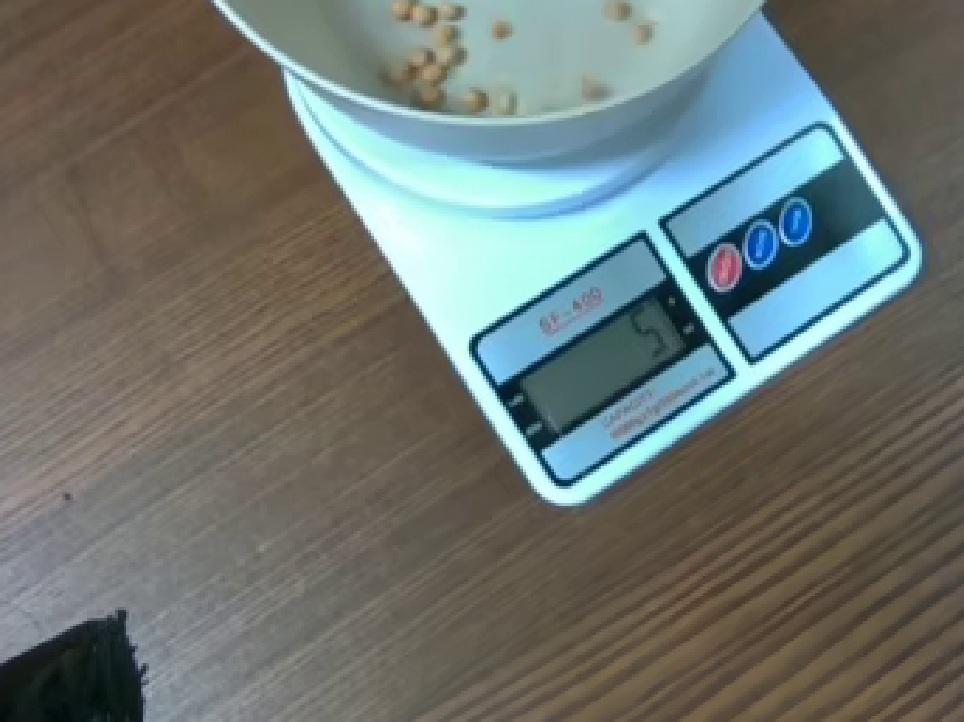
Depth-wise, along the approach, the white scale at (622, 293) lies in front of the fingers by 20 cm.
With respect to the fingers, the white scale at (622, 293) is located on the right.
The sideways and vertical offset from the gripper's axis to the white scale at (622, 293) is 1 cm right and 4 cm down.
